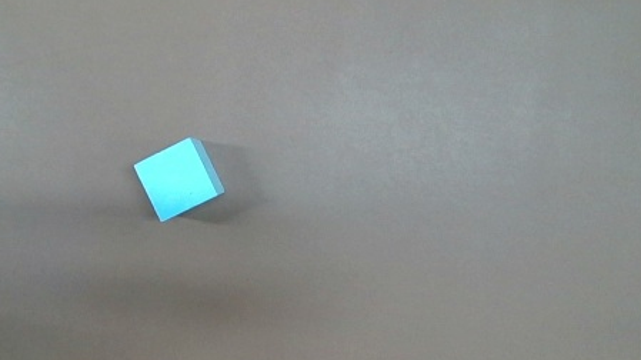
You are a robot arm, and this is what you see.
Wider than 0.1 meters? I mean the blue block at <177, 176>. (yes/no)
No
